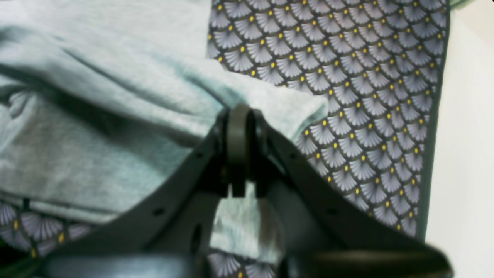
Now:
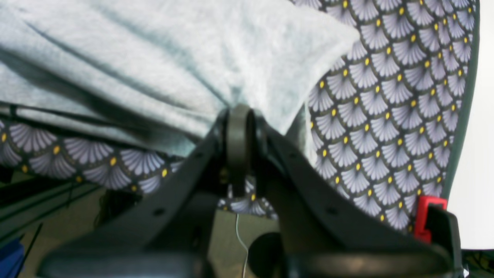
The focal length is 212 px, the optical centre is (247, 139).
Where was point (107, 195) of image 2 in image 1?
hidden
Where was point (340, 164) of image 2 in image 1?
hidden
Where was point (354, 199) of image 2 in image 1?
hidden
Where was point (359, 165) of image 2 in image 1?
hidden
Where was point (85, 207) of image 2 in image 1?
hidden
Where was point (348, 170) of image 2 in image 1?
hidden
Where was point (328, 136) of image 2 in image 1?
hidden
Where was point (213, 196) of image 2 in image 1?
on the gripper
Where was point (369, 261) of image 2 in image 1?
on the gripper
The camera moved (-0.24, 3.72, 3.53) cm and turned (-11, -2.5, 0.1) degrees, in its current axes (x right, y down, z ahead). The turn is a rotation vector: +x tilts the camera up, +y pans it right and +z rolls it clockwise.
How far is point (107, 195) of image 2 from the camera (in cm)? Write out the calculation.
In image 1: hidden, so can't triangulate
Estimated depth ≈ 74.7 cm
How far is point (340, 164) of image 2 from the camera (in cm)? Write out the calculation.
In image 1: hidden, so can't triangulate
Estimated depth ≈ 20.4 cm
